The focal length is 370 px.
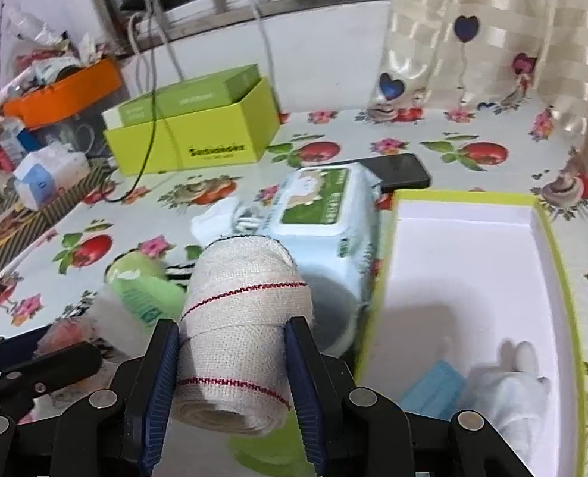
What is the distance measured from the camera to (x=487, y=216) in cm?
33.3

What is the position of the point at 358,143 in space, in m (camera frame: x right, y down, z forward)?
(0.099, -0.139, 0.529)

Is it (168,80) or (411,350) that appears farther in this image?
(168,80)

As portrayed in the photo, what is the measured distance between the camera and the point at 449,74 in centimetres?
50.1

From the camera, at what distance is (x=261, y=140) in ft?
1.831

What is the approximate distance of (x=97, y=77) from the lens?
635 millimetres

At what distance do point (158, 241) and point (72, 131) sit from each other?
0.448 m

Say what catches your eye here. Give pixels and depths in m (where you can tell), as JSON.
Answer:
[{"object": "tray", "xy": [556, 272]}, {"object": "roll", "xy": [244, 323], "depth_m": 0.114}]

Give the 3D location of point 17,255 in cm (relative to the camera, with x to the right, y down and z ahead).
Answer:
(-44.7, 3.0, 47.3)

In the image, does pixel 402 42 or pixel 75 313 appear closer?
pixel 75 313

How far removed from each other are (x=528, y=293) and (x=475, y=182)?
0.587 feet

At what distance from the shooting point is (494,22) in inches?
15.86

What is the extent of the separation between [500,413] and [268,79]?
2.085 ft

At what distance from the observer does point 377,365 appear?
245mm

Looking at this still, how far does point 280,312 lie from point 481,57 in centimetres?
53.9

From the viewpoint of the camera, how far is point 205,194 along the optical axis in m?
0.493

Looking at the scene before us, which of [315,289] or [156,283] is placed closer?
[315,289]

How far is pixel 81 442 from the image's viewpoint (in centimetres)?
5.6
